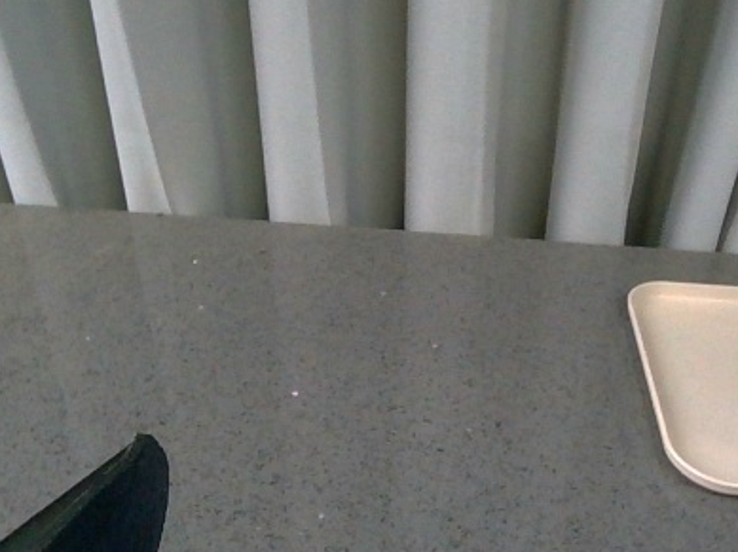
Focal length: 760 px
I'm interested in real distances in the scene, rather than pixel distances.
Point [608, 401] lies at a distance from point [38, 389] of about 36.9 cm.
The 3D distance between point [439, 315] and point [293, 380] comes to 13.1 cm.
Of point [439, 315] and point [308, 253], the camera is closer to point [439, 315].
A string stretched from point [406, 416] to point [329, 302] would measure 14.9 cm.
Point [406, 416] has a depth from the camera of 46.7 cm.
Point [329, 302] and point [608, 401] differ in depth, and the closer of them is point [608, 401].
